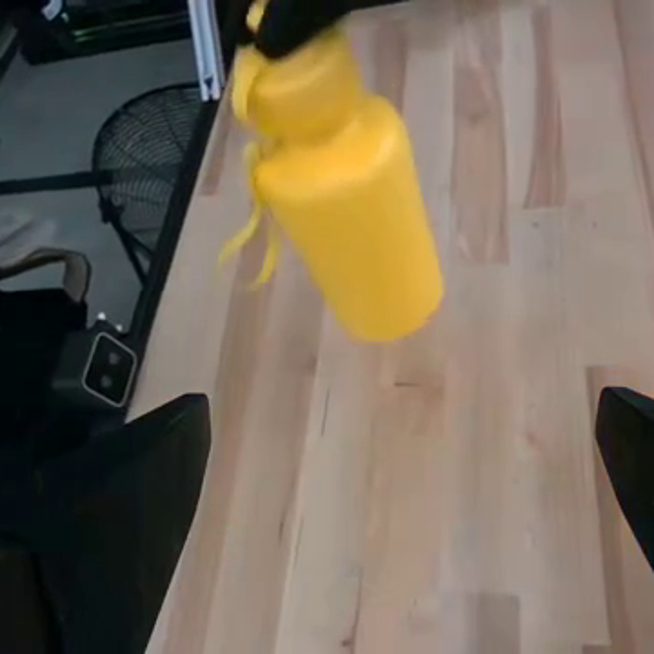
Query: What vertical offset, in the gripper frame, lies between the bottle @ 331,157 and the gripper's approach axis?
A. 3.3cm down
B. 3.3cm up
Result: B
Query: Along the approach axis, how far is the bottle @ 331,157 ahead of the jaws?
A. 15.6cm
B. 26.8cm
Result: A
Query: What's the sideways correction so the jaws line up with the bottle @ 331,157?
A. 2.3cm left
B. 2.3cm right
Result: A
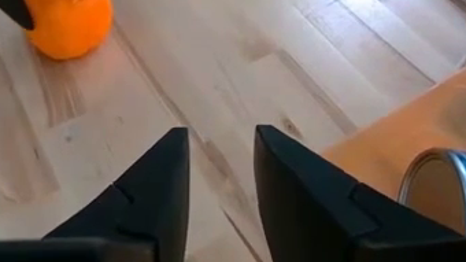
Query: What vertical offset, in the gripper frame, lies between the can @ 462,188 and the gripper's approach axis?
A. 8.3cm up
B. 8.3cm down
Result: B
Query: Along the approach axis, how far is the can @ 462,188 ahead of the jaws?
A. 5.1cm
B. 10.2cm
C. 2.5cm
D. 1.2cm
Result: B
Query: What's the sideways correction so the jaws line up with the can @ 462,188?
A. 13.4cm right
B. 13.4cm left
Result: A
